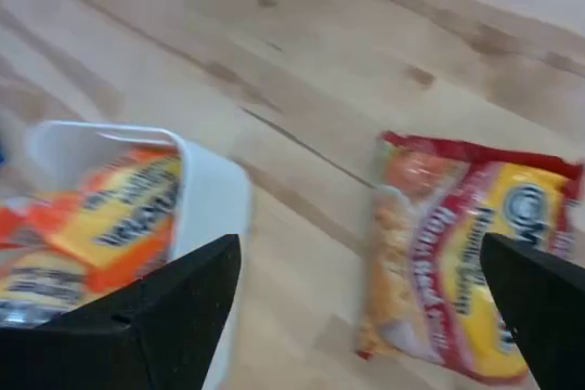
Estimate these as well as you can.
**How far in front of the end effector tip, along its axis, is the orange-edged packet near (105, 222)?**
Looks like 0.078 m.

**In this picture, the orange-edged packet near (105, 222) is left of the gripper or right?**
From what I can see, left.

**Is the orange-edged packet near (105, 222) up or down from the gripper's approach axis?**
You'd move down.

